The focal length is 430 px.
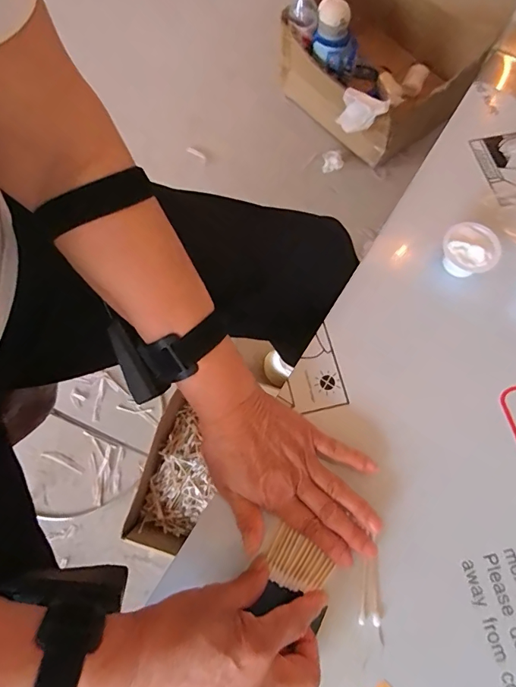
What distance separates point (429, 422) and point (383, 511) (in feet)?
0.30

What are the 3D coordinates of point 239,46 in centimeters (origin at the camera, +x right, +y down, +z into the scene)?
(-4.7, -75.5, 112.2)

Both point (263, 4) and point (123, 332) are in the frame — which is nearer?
point (123, 332)

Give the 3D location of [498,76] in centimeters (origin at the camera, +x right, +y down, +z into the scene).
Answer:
(29.8, -33.1, 54.0)

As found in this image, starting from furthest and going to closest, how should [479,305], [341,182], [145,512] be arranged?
[341,182], [145,512], [479,305]

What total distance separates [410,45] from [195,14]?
1.812ft

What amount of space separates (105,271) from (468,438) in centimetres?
33.3

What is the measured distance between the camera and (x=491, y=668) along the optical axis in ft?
1.04

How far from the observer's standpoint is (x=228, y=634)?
0.877 ft

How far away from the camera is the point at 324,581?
13.37 inches

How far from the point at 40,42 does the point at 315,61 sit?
0.95 metres

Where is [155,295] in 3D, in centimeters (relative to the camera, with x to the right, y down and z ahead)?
(-7.2, -3.3, 30.5)

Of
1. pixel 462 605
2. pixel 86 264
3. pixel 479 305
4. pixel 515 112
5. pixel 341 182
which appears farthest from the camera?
pixel 341 182

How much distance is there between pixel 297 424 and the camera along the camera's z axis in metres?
0.36

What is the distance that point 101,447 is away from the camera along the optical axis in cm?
81.3

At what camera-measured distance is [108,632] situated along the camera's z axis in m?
0.26

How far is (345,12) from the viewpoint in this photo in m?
0.95

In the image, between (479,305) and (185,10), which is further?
(185,10)

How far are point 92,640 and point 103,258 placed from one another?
0.24 m

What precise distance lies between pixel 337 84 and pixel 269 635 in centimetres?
107.4

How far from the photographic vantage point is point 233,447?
0.34 meters

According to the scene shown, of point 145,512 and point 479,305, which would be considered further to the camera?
point 145,512

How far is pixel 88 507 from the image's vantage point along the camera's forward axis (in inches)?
30.39
